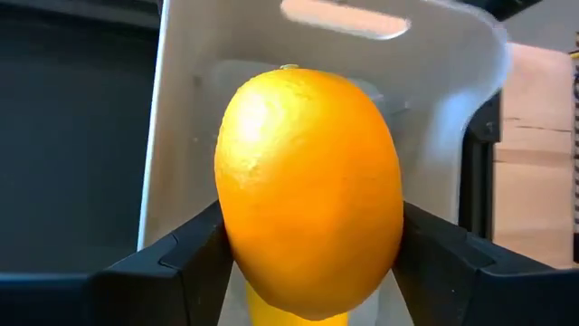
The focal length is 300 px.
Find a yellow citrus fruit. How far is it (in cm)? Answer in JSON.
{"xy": [308, 182], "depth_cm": 7.1}
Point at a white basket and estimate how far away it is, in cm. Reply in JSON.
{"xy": [429, 71], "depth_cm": 15.8}
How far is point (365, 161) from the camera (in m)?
0.073
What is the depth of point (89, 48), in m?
0.168
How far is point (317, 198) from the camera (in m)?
0.071
